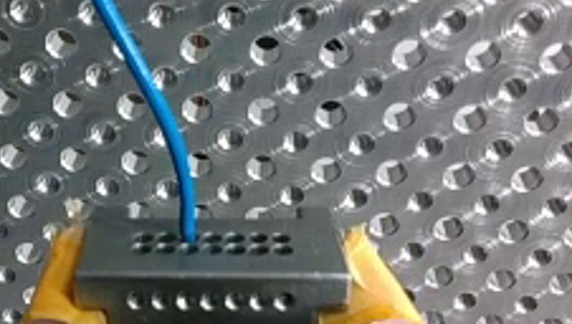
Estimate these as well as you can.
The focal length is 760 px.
[INFO] camera range gap pixel 482,183 over pixel 322,244: 0.128 meters
[INFO] straight-line distance pixel 482,183 to pixel 413,59: 0.048 meters
[INFO] pixel 439,198 observed depth: 0.247 meters
[INFO] pixel 436,6 z-depth: 0.213 meters
[INFO] pixel 439,198–pixel 426,105 distance: 0.034 meters
[INFO] range pixel 560,211 to pixel 322,244: 0.157 meters
[INFO] measured depth of pixel 426,105: 0.229 meters
